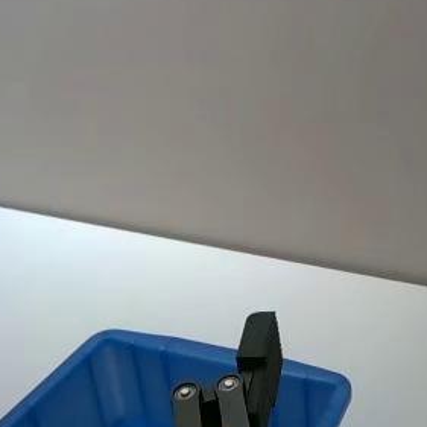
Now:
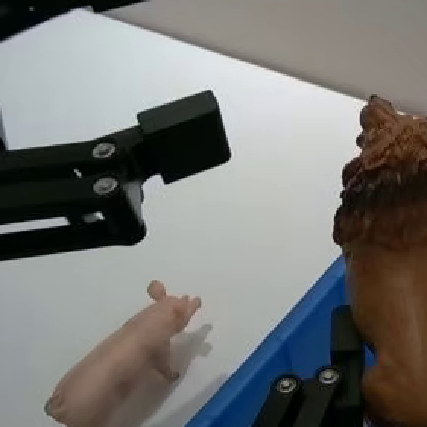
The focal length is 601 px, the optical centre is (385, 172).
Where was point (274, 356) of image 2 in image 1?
[20, 419]
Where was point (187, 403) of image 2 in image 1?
out of view
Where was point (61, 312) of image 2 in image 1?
out of view
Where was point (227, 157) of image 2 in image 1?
out of view
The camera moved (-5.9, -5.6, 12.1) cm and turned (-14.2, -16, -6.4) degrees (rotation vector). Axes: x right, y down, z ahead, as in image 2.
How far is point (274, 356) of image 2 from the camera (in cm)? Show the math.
In image 1: (20, 419)
Lens distortion: too large to triangulate
Depth: about 27.6 cm
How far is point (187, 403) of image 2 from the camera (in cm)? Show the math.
In image 1: out of view, so can't triangulate
Depth: about 34.1 cm
